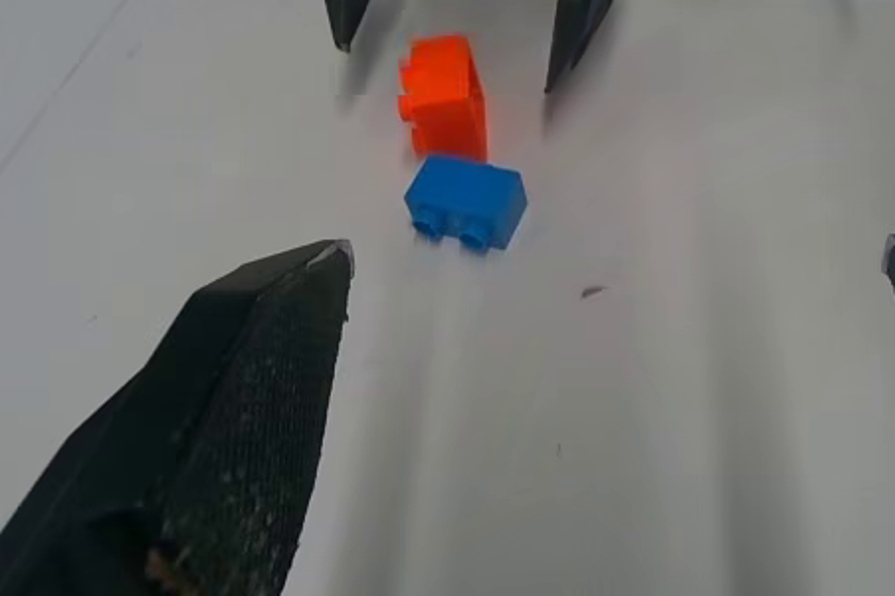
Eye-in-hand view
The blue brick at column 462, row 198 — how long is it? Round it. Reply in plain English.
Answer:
I make the blue brick at column 462, row 198 about 3 cm.
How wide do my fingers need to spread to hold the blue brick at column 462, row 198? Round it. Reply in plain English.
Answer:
Maybe 2 cm.
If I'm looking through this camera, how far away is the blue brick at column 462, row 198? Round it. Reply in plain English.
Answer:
The blue brick at column 462, row 198 sits about 23 cm away.
